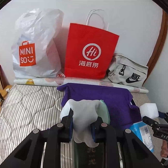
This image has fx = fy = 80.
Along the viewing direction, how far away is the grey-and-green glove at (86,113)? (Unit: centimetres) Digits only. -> 8.8
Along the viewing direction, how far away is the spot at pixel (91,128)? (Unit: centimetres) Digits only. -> 7.6
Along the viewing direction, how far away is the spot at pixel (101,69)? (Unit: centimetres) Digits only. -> 40.9
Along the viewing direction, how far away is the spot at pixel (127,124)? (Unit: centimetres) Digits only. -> 26.9
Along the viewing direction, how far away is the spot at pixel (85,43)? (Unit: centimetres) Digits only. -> 30.9
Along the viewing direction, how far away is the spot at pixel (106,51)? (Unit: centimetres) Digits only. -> 34.2
